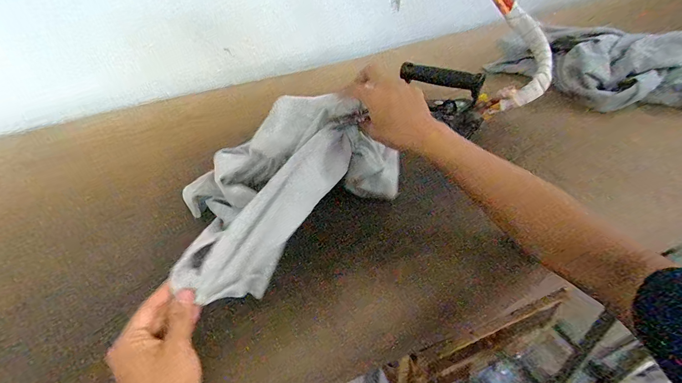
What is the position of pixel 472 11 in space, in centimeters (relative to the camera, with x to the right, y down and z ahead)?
(27.6, -37.9, 71.7)

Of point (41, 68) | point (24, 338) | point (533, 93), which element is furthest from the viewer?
point (41, 68)

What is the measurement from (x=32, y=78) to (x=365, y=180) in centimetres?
105.0

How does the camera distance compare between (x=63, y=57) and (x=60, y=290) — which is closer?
(x=60, y=290)

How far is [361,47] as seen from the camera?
1.019 meters

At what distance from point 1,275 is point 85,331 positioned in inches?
9.13

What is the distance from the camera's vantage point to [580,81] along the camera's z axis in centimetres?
71.3

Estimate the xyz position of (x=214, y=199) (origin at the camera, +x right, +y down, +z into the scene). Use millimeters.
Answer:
(-195, 13, 527)

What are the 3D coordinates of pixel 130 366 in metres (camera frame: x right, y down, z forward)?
(-0.173, 0.144, 0.282)

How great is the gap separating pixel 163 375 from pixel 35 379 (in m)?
0.817

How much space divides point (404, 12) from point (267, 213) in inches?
27.32

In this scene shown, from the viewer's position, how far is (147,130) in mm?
951

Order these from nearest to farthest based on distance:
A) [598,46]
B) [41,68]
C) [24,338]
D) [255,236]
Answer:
[255,236] → [598,46] → [24,338] → [41,68]

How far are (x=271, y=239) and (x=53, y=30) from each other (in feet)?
3.291

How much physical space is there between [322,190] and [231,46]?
0.788 metres

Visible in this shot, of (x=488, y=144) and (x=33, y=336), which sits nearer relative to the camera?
(x=488, y=144)

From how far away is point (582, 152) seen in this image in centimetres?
62.7

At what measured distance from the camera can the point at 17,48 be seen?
0.920 metres

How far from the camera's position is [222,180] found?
49.5cm

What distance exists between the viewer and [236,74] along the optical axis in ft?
3.540

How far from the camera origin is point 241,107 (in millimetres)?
989

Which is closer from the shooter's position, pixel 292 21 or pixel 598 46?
pixel 598 46

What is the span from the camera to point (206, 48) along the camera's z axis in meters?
1.028
